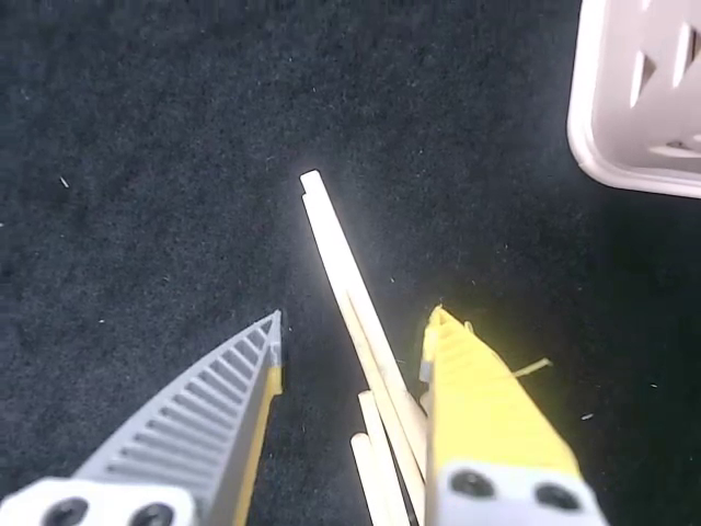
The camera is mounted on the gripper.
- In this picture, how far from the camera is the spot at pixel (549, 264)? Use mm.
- It's 163 millimeters away.
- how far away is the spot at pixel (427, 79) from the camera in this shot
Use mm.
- Around 162 millimeters.
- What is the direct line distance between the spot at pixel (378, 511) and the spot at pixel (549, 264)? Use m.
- roughly 0.096 meters
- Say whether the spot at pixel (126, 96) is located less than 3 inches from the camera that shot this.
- no
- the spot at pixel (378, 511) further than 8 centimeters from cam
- yes
